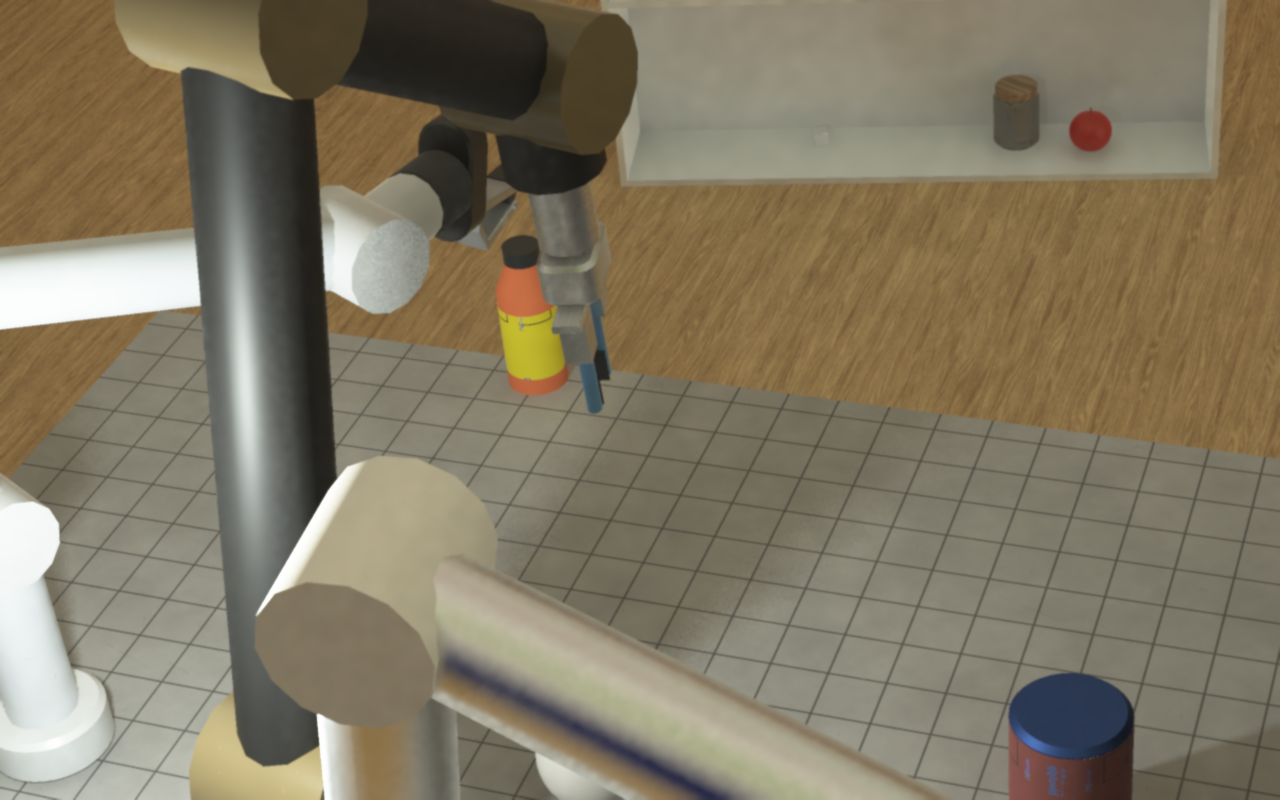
Prompt: Distance between the bottle seen at (528,322) and pixel (1041,109) please
Options: 110 cm | 63 cm | 192 cm | 334 cm
Response: 192 cm

Prompt: Depth to the bottle seen at (528,322), please.
Options: 193 cm | 405 cm | 44 cm | 92 cm
Response: 193 cm

Prompt: How far is pixel (1083,760) from me, looking through this camera?
Options: 143 cm | 246 cm
Response: 143 cm

Prompt: Estimate the distance from the camera to pixel (180,223).
Options: 190 cm | 720 cm | 370 cm | 1402 cm
Response: 370 cm

